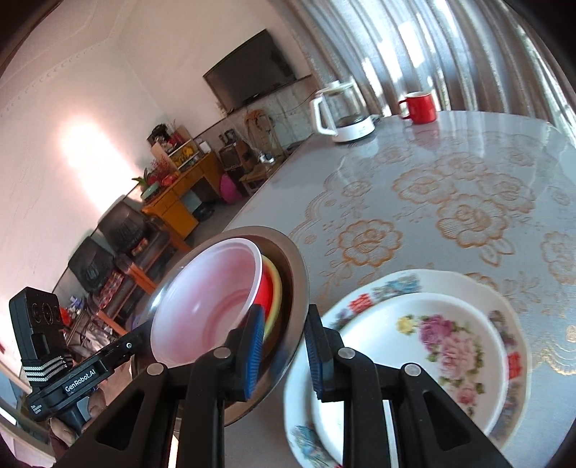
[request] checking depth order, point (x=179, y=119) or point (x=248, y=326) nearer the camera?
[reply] point (x=248, y=326)
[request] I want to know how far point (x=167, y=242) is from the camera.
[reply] 2.35 m
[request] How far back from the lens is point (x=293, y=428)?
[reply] 0.13 m
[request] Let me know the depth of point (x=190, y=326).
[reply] 0.17 m
